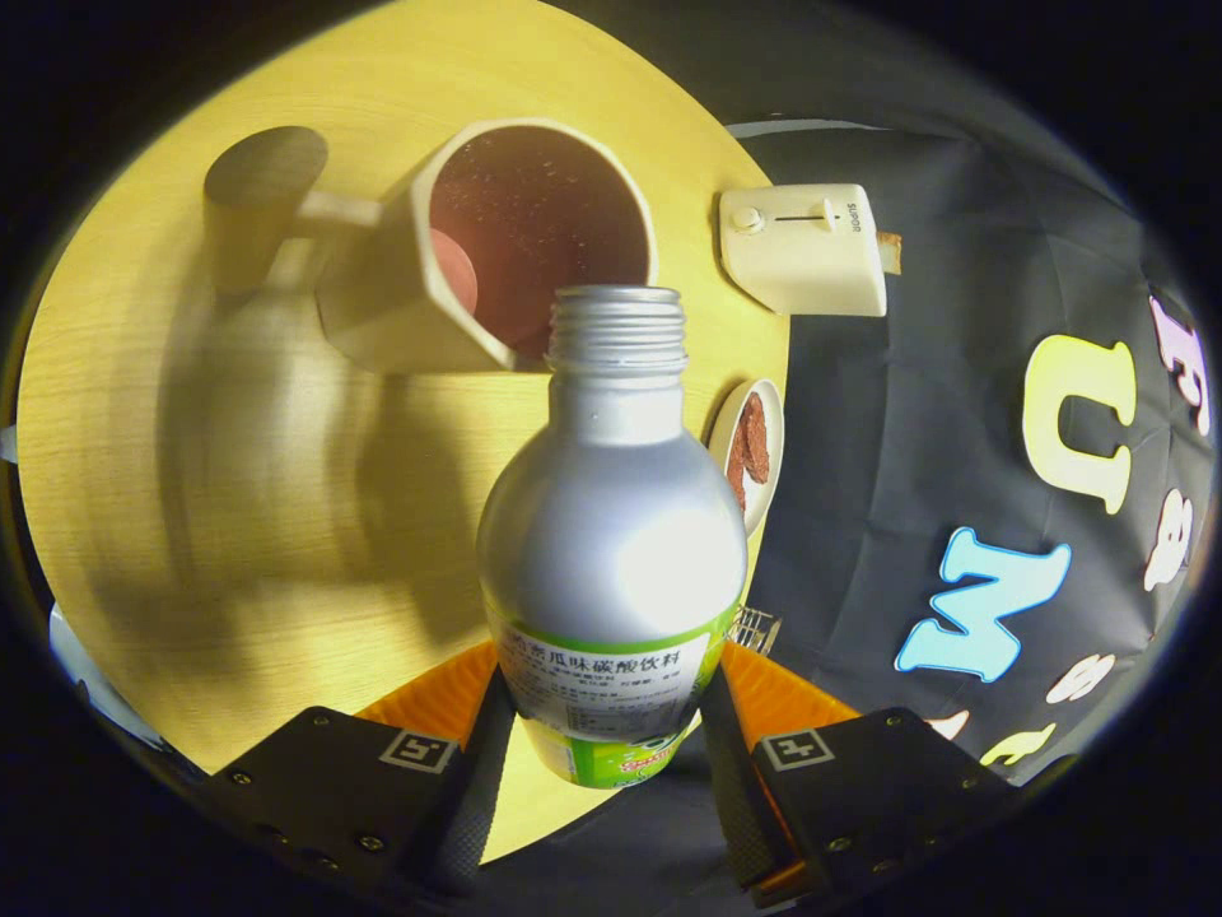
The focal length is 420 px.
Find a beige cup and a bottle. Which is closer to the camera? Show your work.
Beige cup: pixel (511, 220), depth ≈ 15.1 cm
Bottle: pixel (612, 526), depth ≈ 7.5 cm
Compare the depths: 7.5 < 15.1
Answer: bottle
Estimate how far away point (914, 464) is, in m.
0.548
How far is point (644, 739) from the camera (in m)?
0.100
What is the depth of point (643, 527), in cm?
7.5
